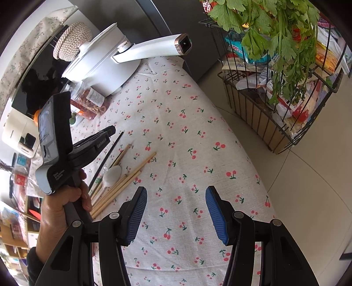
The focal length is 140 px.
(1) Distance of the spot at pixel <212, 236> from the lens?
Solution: It's about 15.0 centimetres away.
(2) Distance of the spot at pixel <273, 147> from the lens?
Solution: It's about 35.2 centimetres away.
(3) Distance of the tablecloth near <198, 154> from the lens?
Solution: It's about 19.7 centimetres away.
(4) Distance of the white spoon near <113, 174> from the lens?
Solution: It's about 24.8 centimetres away.
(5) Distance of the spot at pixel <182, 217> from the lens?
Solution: It's about 17.6 centimetres away.
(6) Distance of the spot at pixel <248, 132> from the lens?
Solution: It's about 46.6 centimetres away.
